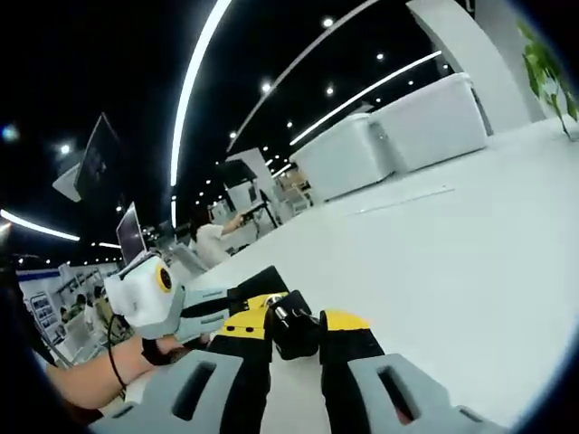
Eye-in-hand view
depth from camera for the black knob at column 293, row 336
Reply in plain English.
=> Its depth is about 101 mm.
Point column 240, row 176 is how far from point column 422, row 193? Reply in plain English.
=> Just about 2076 mm.
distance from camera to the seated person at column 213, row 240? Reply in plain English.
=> Depth: 1606 mm.
